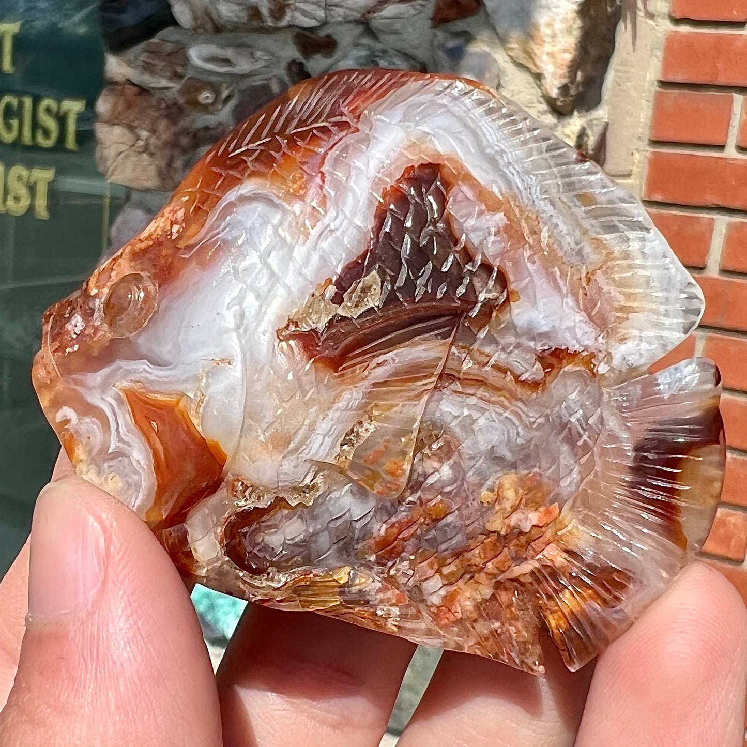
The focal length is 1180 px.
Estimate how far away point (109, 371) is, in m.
0.12
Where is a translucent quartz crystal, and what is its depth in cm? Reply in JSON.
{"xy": [399, 374], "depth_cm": 12.5}
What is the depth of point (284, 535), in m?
0.13
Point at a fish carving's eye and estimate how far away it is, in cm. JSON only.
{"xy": [130, 304], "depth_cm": 12.4}
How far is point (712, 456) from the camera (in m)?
0.13
